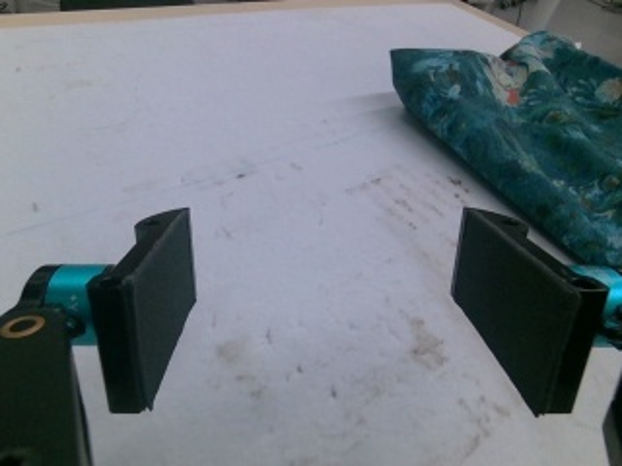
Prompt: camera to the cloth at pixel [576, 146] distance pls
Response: About 26.1 cm

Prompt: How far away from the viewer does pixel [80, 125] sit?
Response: About 22.2 cm

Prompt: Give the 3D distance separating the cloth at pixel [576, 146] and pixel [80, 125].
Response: About 28.7 cm

